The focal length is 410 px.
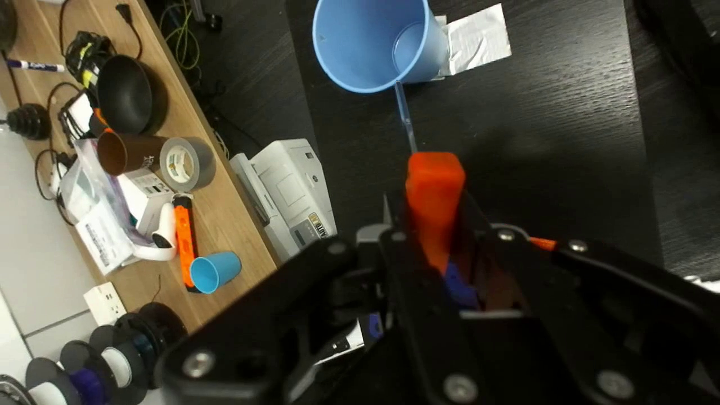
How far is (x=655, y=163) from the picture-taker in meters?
1.199

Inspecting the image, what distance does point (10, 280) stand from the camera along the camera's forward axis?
1024 millimetres

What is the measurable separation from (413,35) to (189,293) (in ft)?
2.809

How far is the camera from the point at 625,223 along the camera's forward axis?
0.370 metres

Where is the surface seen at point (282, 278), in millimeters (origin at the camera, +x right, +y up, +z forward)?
(-22, -21, 109)

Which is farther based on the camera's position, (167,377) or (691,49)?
(691,49)

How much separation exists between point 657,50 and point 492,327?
137.2 cm

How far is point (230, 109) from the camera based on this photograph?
1803 millimetres

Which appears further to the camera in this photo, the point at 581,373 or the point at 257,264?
the point at 257,264

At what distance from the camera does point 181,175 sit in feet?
2.901

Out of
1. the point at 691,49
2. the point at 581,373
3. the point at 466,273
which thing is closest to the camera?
the point at 581,373

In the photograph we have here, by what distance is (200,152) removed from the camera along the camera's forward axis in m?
0.862

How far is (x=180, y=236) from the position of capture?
3.075ft

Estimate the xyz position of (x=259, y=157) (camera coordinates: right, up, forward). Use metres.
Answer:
(-0.394, 0.154, 1.545)

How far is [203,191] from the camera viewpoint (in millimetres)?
915

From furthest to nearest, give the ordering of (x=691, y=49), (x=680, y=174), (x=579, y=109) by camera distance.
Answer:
(x=680, y=174) → (x=691, y=49) → (x=579, y=109)

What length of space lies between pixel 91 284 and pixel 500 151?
1.219 meters

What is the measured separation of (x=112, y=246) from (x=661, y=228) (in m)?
1.496

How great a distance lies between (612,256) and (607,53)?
0.306 m

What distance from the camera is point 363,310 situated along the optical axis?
5.04 inches

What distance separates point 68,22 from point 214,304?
0.763 meters

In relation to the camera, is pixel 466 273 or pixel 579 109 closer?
pixel 466 273

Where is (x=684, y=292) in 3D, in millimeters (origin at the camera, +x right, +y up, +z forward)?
(80, -23, 102)
